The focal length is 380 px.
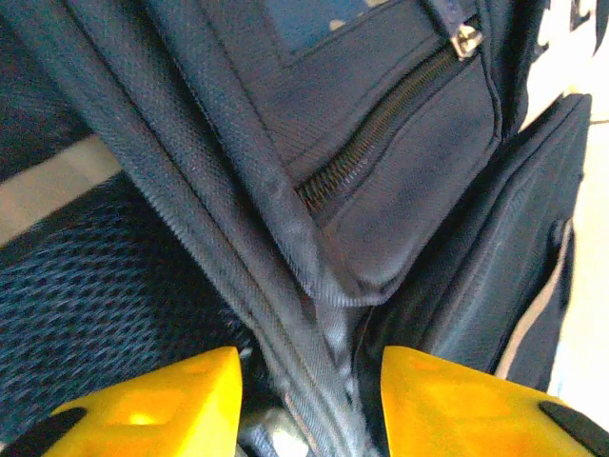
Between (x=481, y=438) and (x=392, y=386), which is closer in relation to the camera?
(x=481, y=438)

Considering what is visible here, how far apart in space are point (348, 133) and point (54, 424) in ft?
0.288

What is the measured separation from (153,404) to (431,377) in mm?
53

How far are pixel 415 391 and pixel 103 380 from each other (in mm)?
67

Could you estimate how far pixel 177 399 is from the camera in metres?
0.068

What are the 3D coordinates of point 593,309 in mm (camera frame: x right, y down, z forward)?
(473, 135, 607)

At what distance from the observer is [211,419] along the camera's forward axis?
72 millimetres

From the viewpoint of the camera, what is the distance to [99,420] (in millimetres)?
62

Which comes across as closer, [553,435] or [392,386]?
[553,435]

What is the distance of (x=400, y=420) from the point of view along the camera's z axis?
8.0 cm

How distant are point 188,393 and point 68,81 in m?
0.058

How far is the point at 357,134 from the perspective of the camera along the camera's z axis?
4.05 inches

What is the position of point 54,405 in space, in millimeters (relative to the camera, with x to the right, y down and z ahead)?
(-52, 37, 78)

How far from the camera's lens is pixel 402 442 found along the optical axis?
0.078m

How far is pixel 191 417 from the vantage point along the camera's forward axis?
0.063m

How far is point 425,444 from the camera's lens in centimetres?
6.4
